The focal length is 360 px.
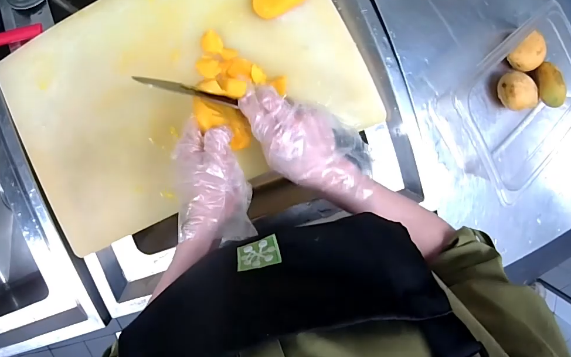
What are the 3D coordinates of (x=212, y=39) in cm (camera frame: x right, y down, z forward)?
(-8.3, -17.7, 42.6)

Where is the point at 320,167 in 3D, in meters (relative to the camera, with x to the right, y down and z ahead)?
(0.035, -0.011, 0.361)

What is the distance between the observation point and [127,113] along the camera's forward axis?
1.402ft

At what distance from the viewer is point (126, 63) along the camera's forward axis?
423 millimetres

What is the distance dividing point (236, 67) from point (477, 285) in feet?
1.161

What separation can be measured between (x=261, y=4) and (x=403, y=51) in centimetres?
19.9

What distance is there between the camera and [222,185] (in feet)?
1.085

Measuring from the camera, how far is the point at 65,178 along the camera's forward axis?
414mm

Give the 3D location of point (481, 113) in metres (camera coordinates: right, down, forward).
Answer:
(0.303, -0.109, 0.492)

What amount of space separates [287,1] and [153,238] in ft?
1.186

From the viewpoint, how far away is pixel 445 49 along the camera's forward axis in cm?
47.7

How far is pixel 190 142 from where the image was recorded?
0.342 meters

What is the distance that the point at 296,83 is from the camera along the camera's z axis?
0.456m

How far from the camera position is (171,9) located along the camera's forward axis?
427 mm

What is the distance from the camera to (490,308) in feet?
0.801
